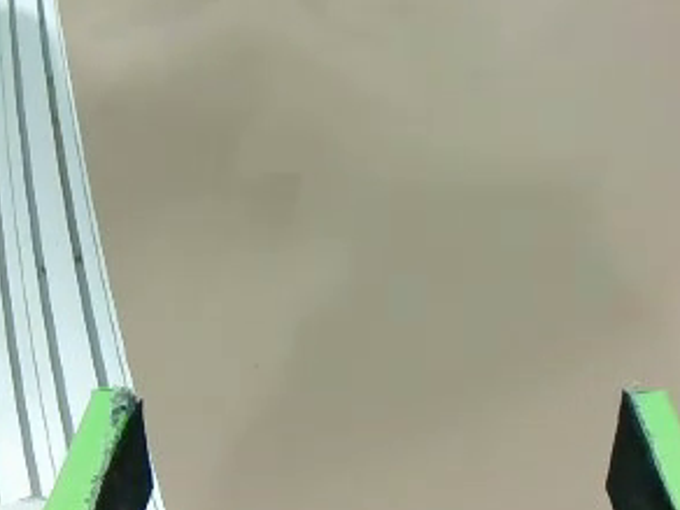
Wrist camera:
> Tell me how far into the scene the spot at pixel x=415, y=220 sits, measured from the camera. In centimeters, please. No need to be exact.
42
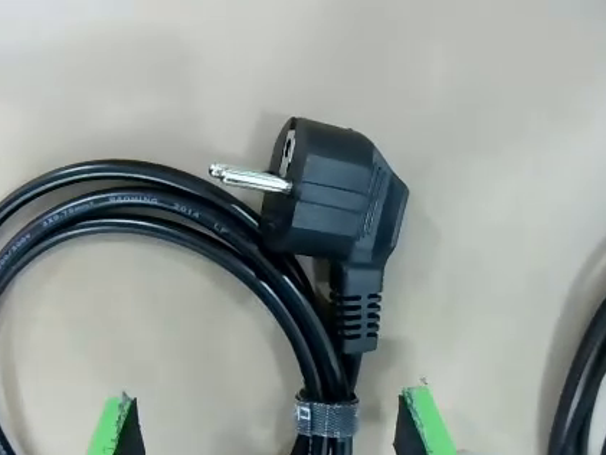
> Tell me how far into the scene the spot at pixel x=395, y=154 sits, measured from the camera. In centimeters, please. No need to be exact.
16
